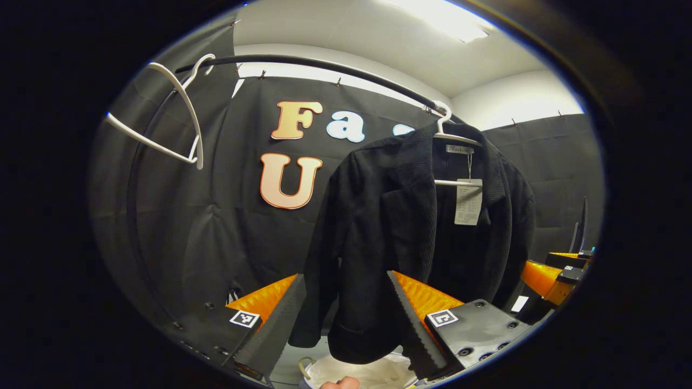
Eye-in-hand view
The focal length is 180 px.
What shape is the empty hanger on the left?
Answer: It's roughly triangular with a hook at the top.
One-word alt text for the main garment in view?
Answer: Jacket
Estimate depth: the surface at column 477, row 246. (in cm) Answer in JSON.
Answer: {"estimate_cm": 22.2}
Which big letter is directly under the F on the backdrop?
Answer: The letter U
is the black jacket at column 411, row 226 closer than 50 cm to the camera
Answer in JSON.
Answer: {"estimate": true}
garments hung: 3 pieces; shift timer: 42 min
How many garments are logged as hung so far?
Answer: 3 pieces have been hung so far.
